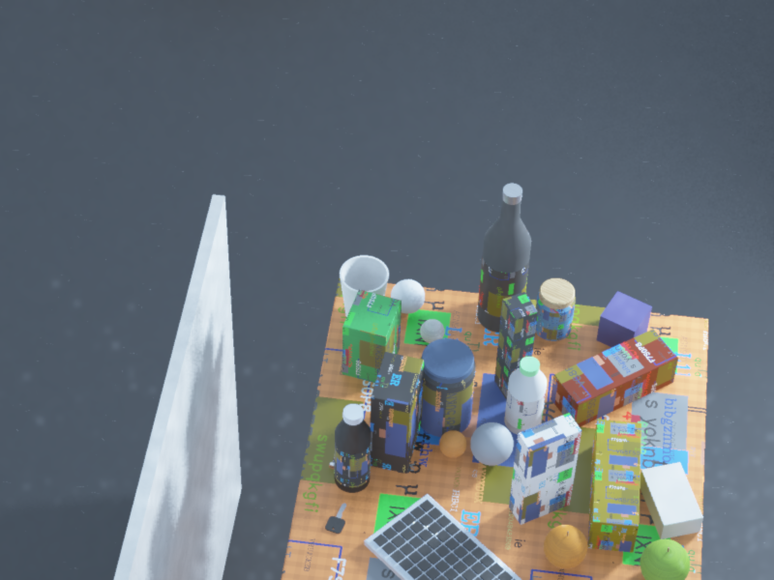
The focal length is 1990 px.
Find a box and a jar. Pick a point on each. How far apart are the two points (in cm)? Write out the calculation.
Box: pixel (670, 501), depth ≈ 302.1 cm
Jar: pixel (447, 387), depth ≈ 303.6 cm
Gap in the image plane ≈ 38.1 cm
Depth gap = 303.6 − 302.1 = 1.5 cm
Distance = √(gap in the image plane² + depth gap²) = √(38.1² + 1.5²) = 38.1 cm
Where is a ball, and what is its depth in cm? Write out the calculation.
Pixel: (491, 444)
Edge pixels: (482, 462), (501, 425)
Apparent size = √((501 − 482)² + (462 − 425)²) = 42 px
Actual size ≈ 6.3 cm
Distance from the camera = focal length × actual size / apparent size = 1990 × 6.3 / 42 = 298.5 cm
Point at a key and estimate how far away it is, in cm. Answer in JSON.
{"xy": [336, 521], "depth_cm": 302.6}
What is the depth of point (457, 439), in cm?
308.5
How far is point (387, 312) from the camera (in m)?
3.144
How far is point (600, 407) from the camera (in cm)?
314.8
